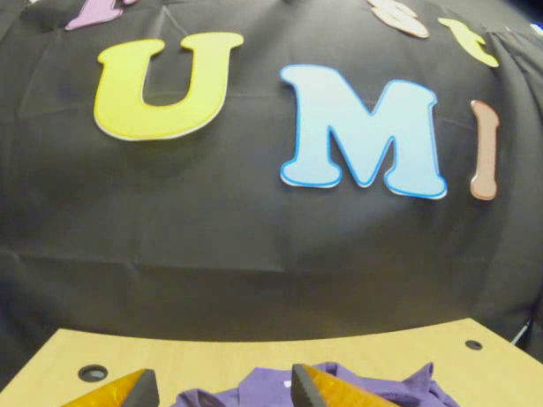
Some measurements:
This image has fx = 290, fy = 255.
Between the spot at (69, 378) and the spot at (319, 254), the object deeper in the scene is the spot at (319, 254).
The camera's distance to the spot at (327, 105) comes out to 0.600 m.
From the viewpoint of this photo, the spot at (285, 405) is 0.334 m away.
From the lens, the spot at (112, 62) is about 0.591 m away.
The offset in depth of the spot at (163, 88) relative to the spot at (143, 404) is 0.522 m.
